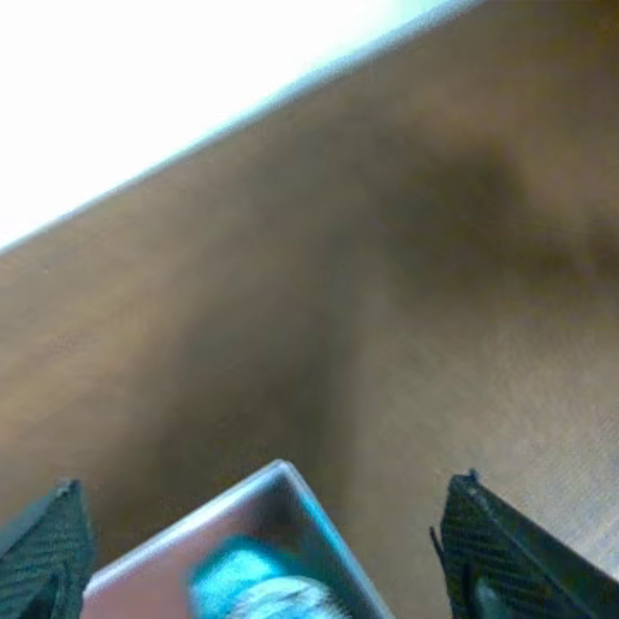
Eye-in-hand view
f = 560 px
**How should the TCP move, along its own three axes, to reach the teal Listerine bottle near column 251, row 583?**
Left 0.004 m, down 0.074 m, forward 0.043 m.

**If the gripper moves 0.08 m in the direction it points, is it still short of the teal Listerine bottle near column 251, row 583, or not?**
No.

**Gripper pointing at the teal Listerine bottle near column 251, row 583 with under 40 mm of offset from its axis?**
No.

